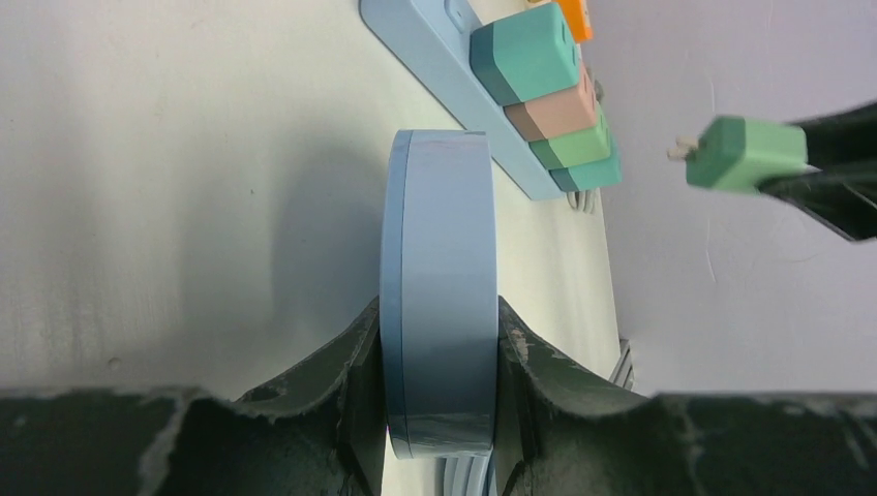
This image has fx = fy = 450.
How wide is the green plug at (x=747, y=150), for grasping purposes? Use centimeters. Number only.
4
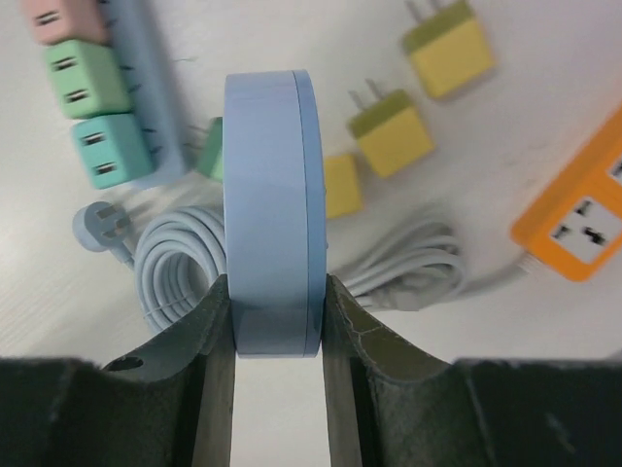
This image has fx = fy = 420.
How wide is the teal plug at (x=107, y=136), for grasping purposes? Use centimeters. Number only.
4
